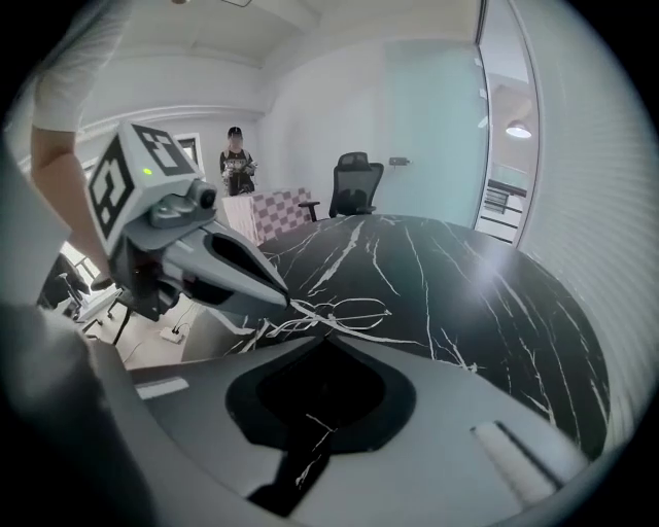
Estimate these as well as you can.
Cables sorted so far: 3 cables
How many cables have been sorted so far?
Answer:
3 cables
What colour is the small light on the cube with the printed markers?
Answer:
The small light is green.
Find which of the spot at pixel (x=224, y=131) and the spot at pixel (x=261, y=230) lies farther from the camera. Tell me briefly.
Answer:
The spot at pixel (x=224, y=131) lies farther out.
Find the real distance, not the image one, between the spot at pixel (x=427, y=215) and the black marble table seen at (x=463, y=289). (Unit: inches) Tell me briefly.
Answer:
approx 58.7 inches
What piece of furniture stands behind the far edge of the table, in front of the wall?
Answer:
An office chair
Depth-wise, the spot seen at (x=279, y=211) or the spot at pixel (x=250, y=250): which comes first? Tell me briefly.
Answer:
The spot at pixel (x=250, y=250) is closest.
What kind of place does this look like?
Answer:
An indoor office room
